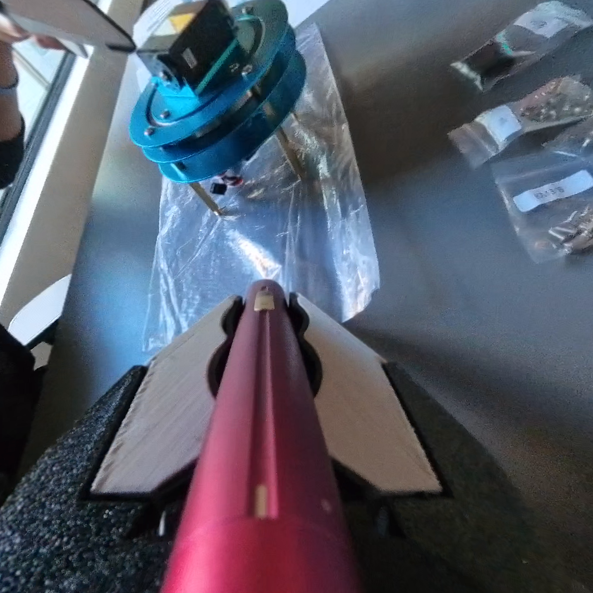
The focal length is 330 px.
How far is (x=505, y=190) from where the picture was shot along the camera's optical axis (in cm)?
18.1

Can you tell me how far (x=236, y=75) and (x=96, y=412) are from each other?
7.57 inches

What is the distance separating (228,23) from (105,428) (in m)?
0.227

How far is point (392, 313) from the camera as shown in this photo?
0.172m

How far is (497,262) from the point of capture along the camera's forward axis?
0.165 m

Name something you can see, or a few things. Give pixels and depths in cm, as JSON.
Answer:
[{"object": "grey worktop", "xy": [452, 364], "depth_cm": 15.0}, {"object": "red driver", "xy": [259, 471], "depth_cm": 4.6}]

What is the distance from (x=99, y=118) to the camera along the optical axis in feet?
7.695

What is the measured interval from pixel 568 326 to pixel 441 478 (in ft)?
0.368

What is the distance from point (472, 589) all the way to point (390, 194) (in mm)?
195

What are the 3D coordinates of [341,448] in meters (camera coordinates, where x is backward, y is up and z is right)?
(-0.068, -0.033, 0.009)

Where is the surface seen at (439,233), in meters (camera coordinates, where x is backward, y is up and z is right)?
(-0.184, 0.030, 0.073)

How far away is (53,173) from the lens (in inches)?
72.32

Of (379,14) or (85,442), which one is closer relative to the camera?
(85,442)

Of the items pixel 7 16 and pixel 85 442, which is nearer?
pixel 85 442

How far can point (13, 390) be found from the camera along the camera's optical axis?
30.5 centimetres

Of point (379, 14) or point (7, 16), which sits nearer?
point (7, 16)

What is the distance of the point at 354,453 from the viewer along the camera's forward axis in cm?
6.7

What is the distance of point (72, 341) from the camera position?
27.5 centimetres
